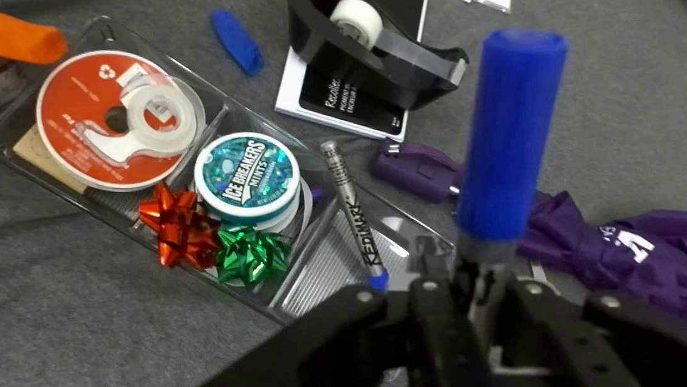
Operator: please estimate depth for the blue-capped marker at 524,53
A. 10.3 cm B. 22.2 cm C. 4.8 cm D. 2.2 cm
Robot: A
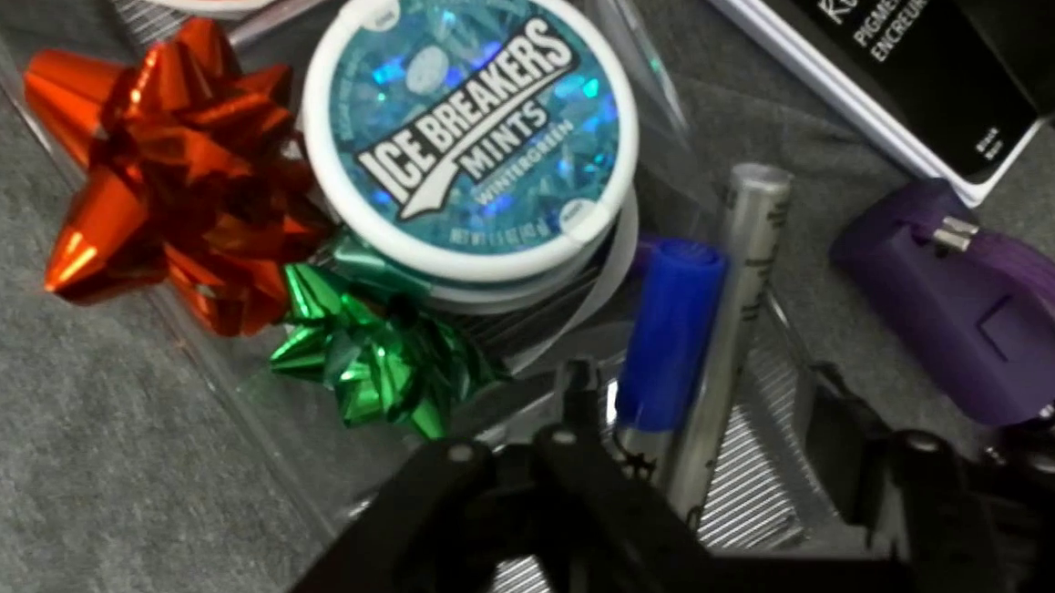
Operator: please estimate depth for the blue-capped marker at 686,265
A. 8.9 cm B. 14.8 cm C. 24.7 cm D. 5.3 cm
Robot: B
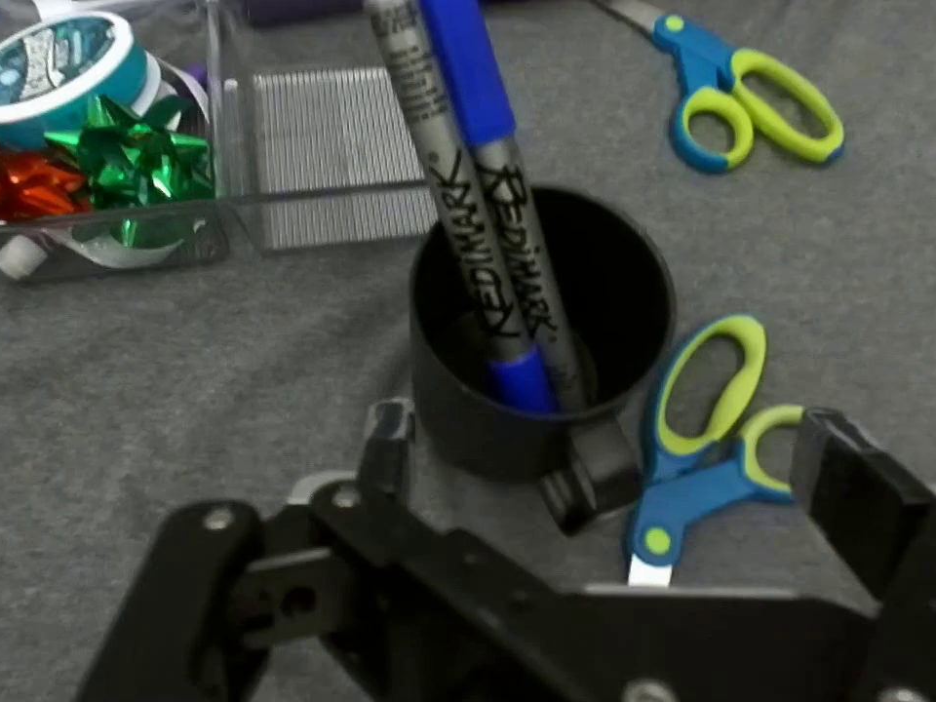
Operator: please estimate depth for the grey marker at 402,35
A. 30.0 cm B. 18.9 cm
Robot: B
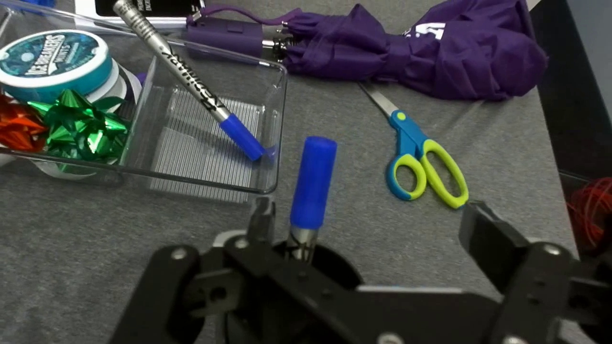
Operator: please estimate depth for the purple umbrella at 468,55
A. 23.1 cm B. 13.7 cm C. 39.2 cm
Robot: C
